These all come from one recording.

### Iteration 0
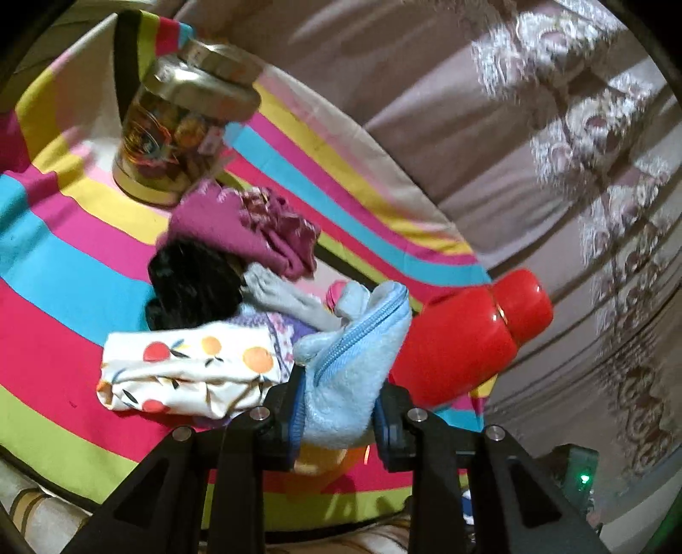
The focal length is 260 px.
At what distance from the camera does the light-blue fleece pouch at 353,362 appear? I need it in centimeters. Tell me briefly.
Roughly 9.1 cm.

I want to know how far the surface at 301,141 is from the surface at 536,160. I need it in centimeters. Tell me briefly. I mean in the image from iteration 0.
About 56.5 cm apart.


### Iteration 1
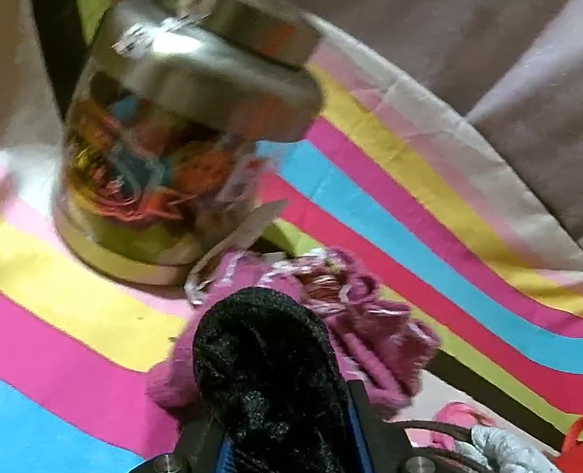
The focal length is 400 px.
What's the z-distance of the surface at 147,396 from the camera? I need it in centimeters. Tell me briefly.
17.2 cm or so.

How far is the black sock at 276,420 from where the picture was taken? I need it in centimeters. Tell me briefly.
That's 8.8 cm.

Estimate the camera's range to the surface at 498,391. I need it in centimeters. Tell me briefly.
Maybe 36.7 cm.

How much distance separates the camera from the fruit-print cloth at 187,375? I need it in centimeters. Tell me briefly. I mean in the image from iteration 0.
The fruit-print cloth at 187,375 sits about 12.3 cm away.

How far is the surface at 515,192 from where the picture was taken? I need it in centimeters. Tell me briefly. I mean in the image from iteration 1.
Roughly 48.5 cm from the viewpoint.

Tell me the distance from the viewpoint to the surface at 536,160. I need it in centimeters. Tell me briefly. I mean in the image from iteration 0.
Looks like 44.4 cm.

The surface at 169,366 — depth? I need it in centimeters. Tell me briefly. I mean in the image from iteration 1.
Maybe 15.8 cm.

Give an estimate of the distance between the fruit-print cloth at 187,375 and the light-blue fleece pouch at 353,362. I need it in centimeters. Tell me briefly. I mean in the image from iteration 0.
approx 9.5 cm

